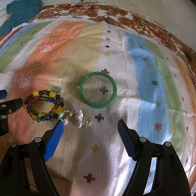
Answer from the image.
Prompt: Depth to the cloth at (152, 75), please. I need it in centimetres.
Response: 24.1cm

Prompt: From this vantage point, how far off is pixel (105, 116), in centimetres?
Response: 17.1cm

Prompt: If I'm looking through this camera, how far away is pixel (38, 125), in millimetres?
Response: 142mm

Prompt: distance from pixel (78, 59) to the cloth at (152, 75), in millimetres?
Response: 219mm

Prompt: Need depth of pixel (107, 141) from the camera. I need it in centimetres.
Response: 14.8cm

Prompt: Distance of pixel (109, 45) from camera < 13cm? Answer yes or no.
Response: no

